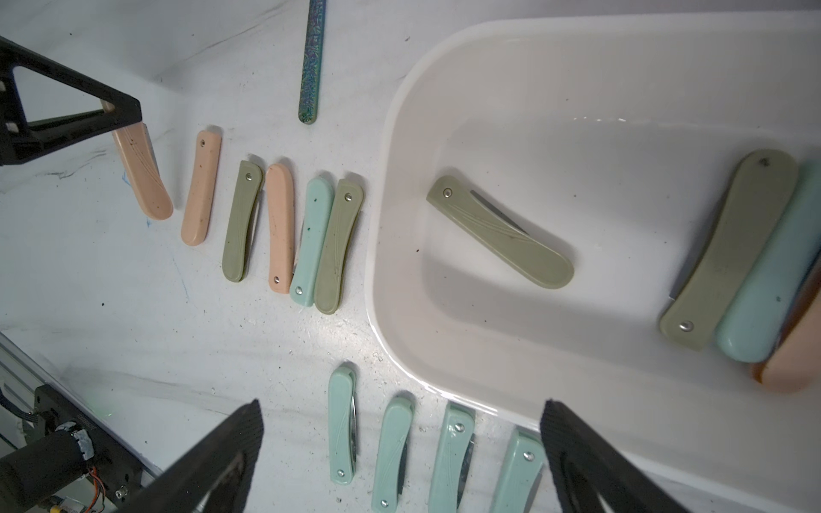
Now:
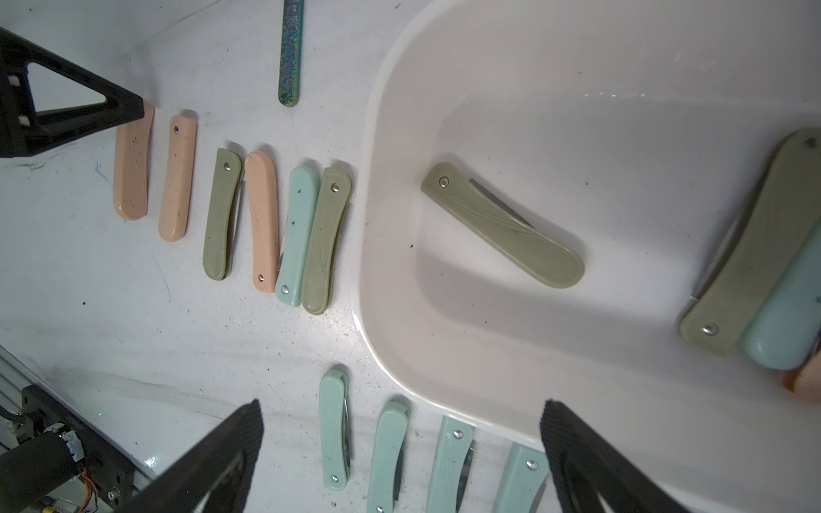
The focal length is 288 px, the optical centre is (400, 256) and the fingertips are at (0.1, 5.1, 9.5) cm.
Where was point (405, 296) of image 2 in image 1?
[411, 297]
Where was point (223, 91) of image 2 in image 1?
[247, 110]
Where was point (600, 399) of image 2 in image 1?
[591, 391]
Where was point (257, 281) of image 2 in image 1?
[273, 283]
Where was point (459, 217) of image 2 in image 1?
[460, 224]
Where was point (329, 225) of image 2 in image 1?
[342, 231]
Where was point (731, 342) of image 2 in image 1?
[705, 337]
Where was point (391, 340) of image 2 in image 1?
[401, 335]
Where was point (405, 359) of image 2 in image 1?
[415, 353]
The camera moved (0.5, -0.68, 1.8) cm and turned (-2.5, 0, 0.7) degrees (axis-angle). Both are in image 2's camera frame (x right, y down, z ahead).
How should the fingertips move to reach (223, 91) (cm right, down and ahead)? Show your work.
In image 1: (247, 110)
Lens distortion: small
Without the rotation = (247, 110) rotated by (2.5, 0, -0.7) degrees = (242, 96)
Shift in x = 242 - 223 = 19 px
Pixels from centre = 242 - 400 = -158 px
Depth = (focal length × move right - pixels from centre × move ahead) / shift = (288 × 0.5 - (-158) × 1.8) / 19 = (144 - (-284.4)) / 19 = 428.4 / 19 = 22.5 cm
Right of the camera ≈ -13.9 cm
Down from the camera ≈ -12.0 cm
Offset = (right, down, depth) - fingertips = (-13.9, -12.0, 22.5) - (0.1, 5.1, 9.5) = (-14.0, -17.1, 13.0) cm
Between the fingers? no
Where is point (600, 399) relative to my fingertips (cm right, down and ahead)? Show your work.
In image 1: (591, 391)
Lens distortion: small
Without the rotation = (591, 391) rotated by (2.5, 0, -0.7) degrees = (589, 374)
Shift in y = 374 - 399 = -25 px
Pixels from centre = 374 - 256 = 118 px
Depth = (focal length × move down - pixels from centre × move ahead) / shift = (288 × (-0.68) - 118 × 1.8) / (-25) = (-195.84 - 212.4) / (-25) = -408.24 / (-25) = 16.3 cm
Right of the camera ≈ 11.4 cm
Down from the camera ≈ 7.6 cm
Offset = (right, down, depth) - fingertips = (11.4, 7.6, 16.3) - (0.1, 5.1, 9.5) = (11.3, 2.5, 6.8) cm
Between the fingers? no
